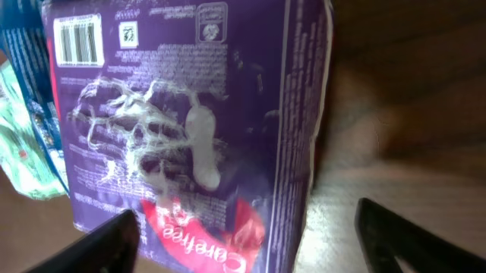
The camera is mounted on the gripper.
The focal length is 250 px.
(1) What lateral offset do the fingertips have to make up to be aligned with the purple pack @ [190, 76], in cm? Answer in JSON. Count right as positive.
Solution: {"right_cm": -1.6}
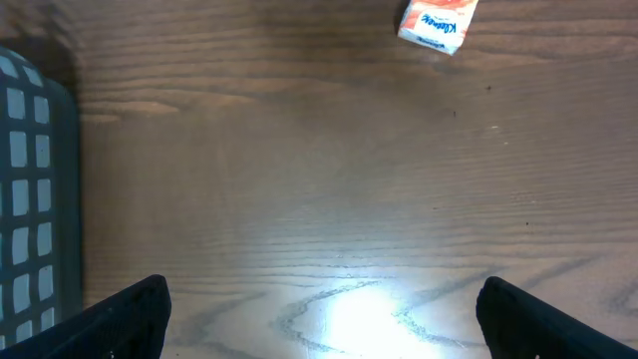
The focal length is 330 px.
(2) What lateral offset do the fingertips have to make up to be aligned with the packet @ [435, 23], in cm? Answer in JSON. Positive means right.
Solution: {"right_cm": 9.4}
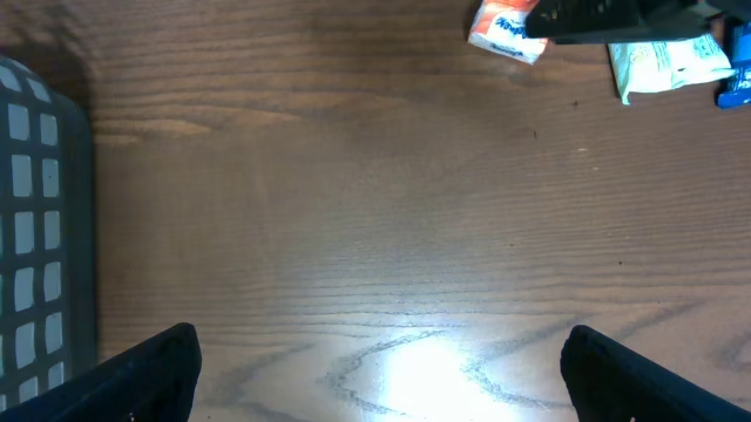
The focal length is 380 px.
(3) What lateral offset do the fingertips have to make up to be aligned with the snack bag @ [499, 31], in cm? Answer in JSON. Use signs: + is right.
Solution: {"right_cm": 8.5}
